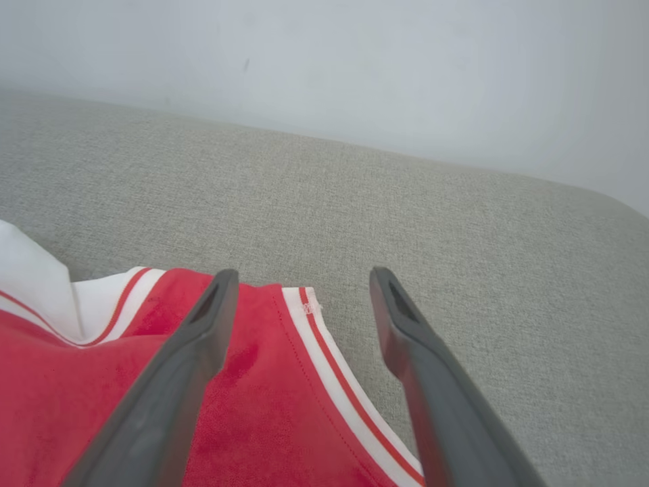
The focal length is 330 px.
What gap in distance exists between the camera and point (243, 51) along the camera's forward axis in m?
0.418

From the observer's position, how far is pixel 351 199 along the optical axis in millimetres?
263

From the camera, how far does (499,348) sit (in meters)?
0.191

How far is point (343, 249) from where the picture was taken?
22.4 cm

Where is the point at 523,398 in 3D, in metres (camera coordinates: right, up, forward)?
(0.108, -0.084, 0.173)

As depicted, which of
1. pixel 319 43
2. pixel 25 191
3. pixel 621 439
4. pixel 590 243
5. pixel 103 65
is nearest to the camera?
pixel 621 439

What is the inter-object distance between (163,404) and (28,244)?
0.189 m

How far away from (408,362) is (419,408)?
11mm

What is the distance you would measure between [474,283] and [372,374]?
3.88 inches

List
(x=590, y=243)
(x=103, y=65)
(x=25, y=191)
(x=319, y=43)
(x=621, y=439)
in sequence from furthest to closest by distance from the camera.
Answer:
(x=103, y=65) > (x=319, y=43) > (x=590, y=243) > (x=25, y=191) > (x=621, y=439)

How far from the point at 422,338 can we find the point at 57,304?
0.616 feet

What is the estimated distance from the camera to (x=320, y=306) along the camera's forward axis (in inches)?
7.45

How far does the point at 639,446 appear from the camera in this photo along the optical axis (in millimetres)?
165

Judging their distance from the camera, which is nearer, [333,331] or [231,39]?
[333,331]

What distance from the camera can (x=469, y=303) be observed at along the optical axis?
0.683 ft

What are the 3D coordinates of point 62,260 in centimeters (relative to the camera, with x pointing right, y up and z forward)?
(-15.7, -1.0, 19.1)

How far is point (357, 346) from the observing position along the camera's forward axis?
0.586 feet

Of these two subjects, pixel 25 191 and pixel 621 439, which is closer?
pixel 621 439

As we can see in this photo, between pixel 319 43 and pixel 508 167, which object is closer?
pixel 319 43

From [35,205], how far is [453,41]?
1.405ft

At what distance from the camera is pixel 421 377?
0.071 m

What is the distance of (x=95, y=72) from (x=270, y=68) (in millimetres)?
250

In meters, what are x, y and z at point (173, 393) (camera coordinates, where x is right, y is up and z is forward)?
(-0.031, -0.031, 0.065)
